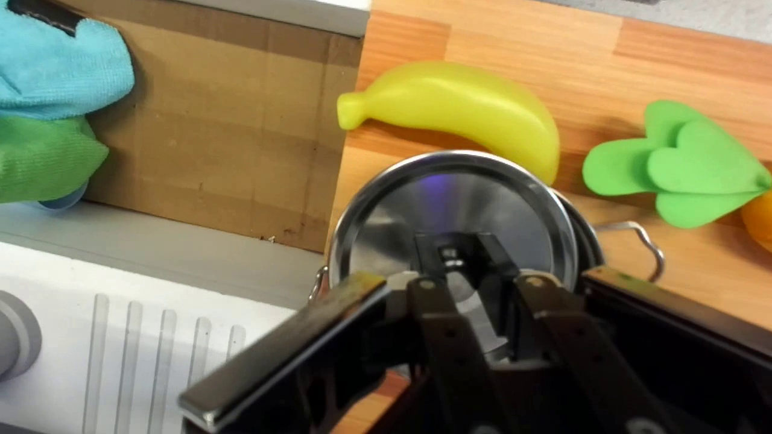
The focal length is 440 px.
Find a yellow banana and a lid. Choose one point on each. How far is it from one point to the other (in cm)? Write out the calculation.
Yellow banana: pixel (446, 97), depth ≈ 19.0 cm
Lid: pixel (387, 214), depth ≈ 18.9 cm
Difference in the image plane ≈ 5.6 cm
Depth difference = 19.0 − 18.9 = 0.1 cm
Straight-line distance = √(difference in the image plane² + depth difference²) = √(5.6² + 0.1²) = 5.6 cm
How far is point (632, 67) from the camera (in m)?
0.204
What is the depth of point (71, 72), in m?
0.291
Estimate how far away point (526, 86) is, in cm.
21.0
